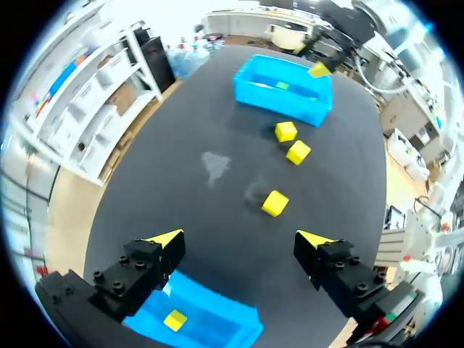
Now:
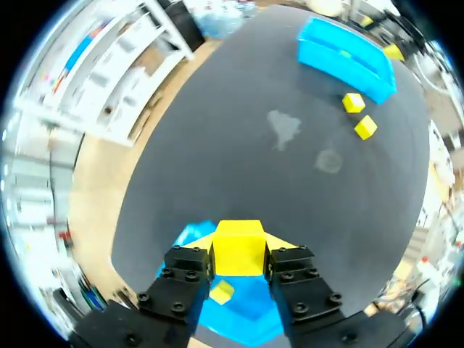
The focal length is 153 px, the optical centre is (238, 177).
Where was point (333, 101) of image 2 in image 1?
[264, 133]
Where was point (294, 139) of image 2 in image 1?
[223, 176]
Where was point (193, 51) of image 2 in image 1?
[162, 92]
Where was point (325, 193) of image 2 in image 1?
[257, 222]
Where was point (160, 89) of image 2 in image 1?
[130, 129]
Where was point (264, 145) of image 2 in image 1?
[197, 184]
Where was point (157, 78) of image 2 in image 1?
[128, 118]
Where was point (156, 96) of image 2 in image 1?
[126, 136]
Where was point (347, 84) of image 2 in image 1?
[282, 114]
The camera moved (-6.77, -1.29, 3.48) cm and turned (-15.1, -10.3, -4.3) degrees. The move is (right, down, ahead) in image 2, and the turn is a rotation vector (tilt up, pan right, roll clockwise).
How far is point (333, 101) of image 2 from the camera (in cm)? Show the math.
Same point in image 1: (264, 133)
Lens distortion: too large to triangulate
Estimated depth ≈ 23.5 cm
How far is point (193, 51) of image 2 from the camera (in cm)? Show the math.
Same point in image 1: (162, 92)
Lens distortion: too large to triangulate
Estimated depth ≈ 119.7 cm
